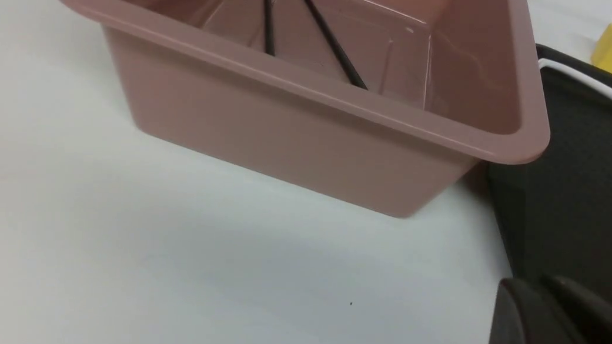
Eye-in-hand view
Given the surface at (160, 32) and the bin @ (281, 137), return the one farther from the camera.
the bin @ (281, 137)
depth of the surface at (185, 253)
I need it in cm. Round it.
25 cm
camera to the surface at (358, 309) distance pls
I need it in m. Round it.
0.25 m
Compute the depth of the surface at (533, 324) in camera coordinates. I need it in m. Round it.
0.09 m
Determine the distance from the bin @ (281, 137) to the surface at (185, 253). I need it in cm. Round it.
7 cm
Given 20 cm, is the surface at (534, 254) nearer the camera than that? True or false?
false
